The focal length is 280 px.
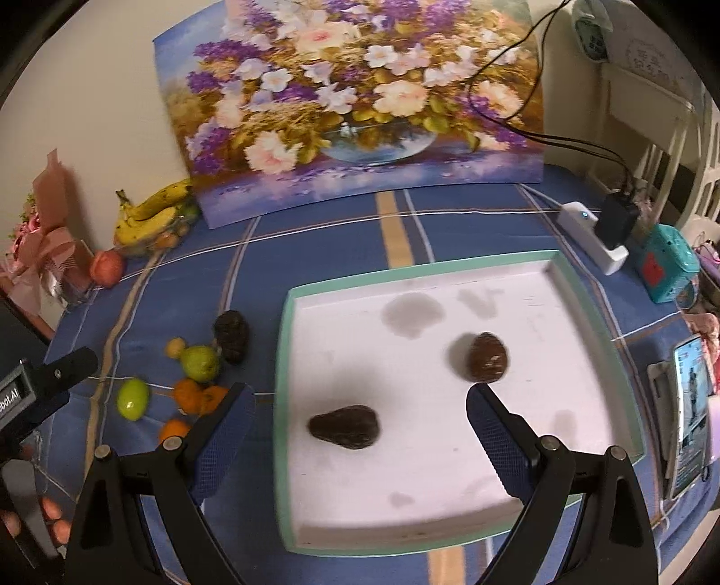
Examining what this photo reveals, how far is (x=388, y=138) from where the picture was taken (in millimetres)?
339

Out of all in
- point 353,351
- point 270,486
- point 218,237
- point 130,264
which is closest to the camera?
point 270,486

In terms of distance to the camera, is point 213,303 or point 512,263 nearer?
point 512,263

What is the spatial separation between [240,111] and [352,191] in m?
0.217

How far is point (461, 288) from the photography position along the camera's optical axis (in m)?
0.264

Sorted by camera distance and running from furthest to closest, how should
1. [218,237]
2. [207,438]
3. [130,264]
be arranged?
[130,264] → [218,237] → [207,438]

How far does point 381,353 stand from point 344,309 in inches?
2.40

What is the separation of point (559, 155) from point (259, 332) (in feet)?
2.086

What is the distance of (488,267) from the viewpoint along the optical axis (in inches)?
10.00

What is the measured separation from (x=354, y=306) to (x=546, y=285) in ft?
0.687

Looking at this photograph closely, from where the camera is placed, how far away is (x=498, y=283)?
0.853 ft

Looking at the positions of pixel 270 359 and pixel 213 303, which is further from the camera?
pixel 213 303

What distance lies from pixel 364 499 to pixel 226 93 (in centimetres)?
50.2

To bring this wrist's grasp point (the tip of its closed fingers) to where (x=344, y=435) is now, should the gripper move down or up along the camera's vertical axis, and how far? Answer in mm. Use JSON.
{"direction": "down", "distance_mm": 50}

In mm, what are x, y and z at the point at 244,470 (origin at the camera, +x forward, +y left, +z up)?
(191, 97, -136)

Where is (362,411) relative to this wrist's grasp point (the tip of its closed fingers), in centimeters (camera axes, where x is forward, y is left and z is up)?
(5.2, -0.2, -3.4)

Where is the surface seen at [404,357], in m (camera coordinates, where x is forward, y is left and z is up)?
(0.231, -0.039, -0.041)

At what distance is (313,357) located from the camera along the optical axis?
24.5 centimetres

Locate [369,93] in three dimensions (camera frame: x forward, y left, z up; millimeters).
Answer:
(293, -14, 293)

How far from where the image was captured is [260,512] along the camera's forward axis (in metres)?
0.168

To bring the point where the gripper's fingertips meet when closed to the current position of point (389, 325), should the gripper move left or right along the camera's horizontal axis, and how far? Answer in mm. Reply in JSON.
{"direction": "right", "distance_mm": 27}

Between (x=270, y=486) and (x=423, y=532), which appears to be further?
(x=270, y=486)

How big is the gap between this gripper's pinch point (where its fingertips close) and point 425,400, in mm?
100

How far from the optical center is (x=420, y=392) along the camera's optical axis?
21.1 centimetres

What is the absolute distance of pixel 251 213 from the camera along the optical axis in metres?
0.407

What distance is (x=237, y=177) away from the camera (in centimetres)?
36.6

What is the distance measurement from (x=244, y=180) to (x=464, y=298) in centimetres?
35.8
